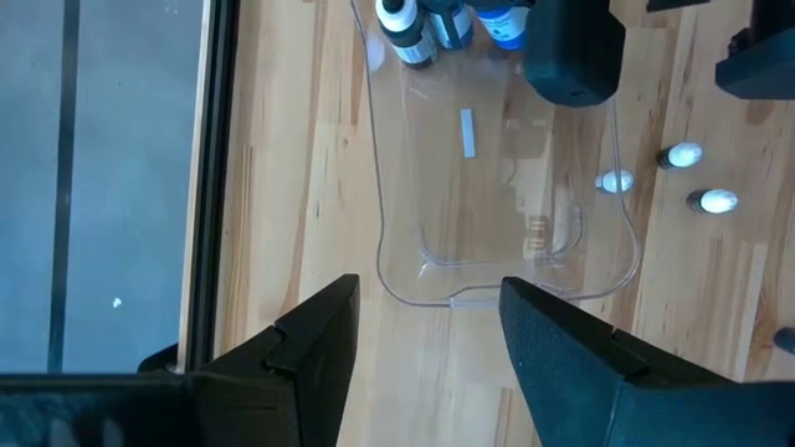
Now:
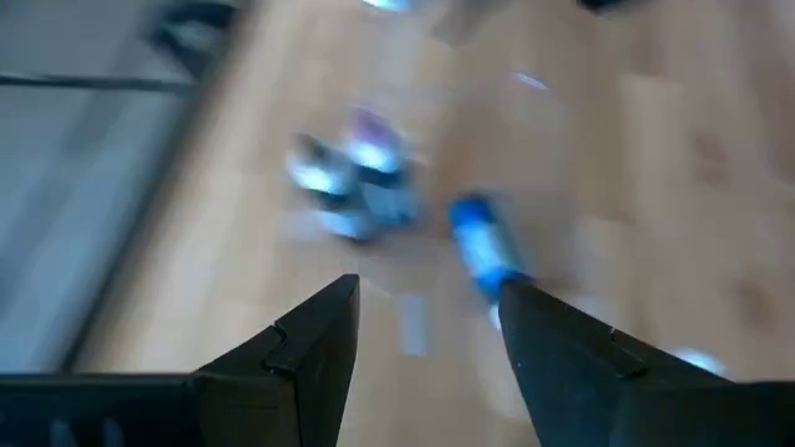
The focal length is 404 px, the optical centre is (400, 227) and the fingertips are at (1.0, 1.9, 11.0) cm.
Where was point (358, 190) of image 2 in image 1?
[426, 21]
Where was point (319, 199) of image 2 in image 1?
[398, 36]
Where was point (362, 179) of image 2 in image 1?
[433, 12]
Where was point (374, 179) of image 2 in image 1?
[441, 9]
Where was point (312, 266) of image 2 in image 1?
[387, 90]
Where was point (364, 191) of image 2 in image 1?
[431, 21]
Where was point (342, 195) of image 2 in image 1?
[416, 30]
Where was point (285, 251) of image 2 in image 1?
[362, 79]
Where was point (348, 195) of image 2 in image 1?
[420, 29]
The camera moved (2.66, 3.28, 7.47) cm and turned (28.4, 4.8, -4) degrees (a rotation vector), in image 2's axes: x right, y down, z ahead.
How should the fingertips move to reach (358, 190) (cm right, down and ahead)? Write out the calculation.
In image 1: (426, 21)
Lens distortion: small
Corrected for the turn = (426, 21) rotated by (-28.4, -4.8, 4) degrees = (397, 238)
Shift in y = 238 - 190 = 48 px
Pixels from centre = 238 - 227 = 11 px
Depth = (focal length · move down - pixels from centre · move ahead) / shift = (404 · 3.28 - 11 · 7.47) / 48 = (1325.12 - 82.17) / 48 = 1242.95 / 48 = 25.9 cm
Right of the camera = (x - centre x) · depth / focal length = (358 - 400) · 25.9 / 404 = -2.7 cm
Down from the camera = (y - centre y) · depth / focal length = (190 - 227) · 25.9 / 404 = -2.4 cm
Offset = (right, down, depth) - fingertips = (-2.7, -2.4, 25.9) - (1.0, 1.9, 11.0) = (-3.7, -4.3, 14.9) cm
Between the fingers? no
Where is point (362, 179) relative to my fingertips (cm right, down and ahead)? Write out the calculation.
In image 1: (433, 12)
Lens distortion: small
Corrected for the turn = (433, 12) rotated by (-28.4, -4.8, 4) degrees = (403, 231)
Shift in y = 231 - 179 = 52 px
Pixels from centre = 231 - 227 = 4 px
Depth = (focal length · move down - pixels from centre · move ahead) / shift = (404 · 3.28 - 4 · 7.47) / 52 = (1325.12 - 29.88) / 52 = 1295.24 / 52 = 24.9 cm
Right of the camera = (x - centre x) · depth / focal length = (362 - 400) · 24.9 / 404 = -2.3 cm
Down from the camera = (y - centre y) · depth / focal length = (179 - 227) · 24.9 / 404 = -3.0 cm
Offset = (right, down, depth) - fingertips = (-2.3, -3.0, 24.9) - (1.0, 1.9, 11.0) = (-3.3, -4.9, 13.9) cm
Between the fingers? no
